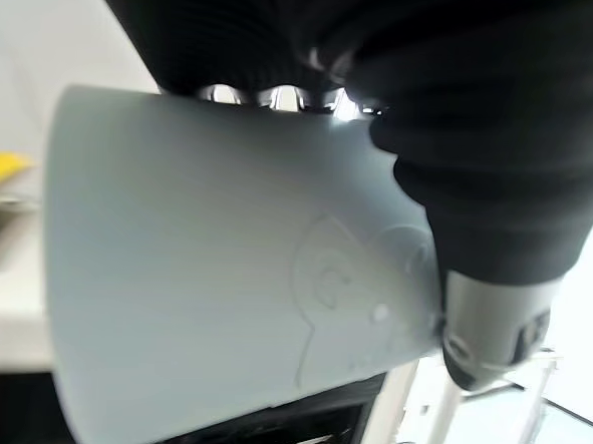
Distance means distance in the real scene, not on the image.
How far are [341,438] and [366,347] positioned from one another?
1.981 feet

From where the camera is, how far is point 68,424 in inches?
11.22

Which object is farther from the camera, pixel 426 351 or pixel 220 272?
pixel 426 351

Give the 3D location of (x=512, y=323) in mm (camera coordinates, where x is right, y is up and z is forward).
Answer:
(52, -24, 72)

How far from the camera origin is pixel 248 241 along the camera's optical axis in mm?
71

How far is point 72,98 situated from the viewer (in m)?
0.068

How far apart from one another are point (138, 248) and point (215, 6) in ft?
0.159

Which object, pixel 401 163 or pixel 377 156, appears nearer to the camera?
pixel 401 163

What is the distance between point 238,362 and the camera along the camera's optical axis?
0.071 m

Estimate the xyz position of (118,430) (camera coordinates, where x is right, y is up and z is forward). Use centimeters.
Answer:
(-3.9, -4.6, 6.6)

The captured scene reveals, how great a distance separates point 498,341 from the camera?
76mm

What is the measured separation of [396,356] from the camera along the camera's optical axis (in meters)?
0.086

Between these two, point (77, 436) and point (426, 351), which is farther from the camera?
point (426, 351)

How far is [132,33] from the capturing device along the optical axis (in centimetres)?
6.9

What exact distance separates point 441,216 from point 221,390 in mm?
64

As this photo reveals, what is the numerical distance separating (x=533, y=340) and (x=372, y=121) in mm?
67

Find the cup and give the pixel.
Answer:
(220, 265)

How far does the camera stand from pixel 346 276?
7.9 centimetres
